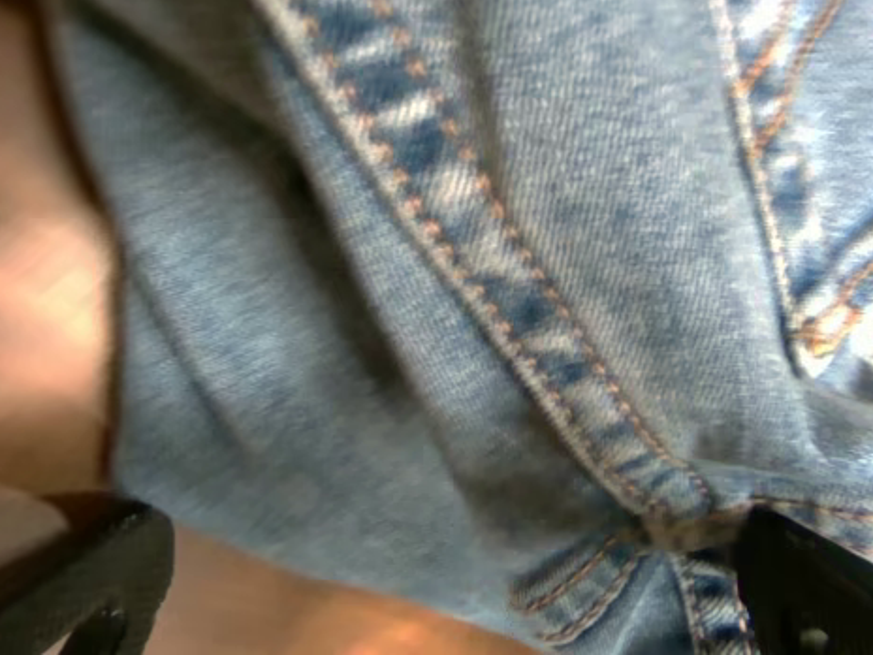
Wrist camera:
(1) How far off is the denim near column 589, row 251 from the hand's fingertips?
Solution: 4.8 centimeters.
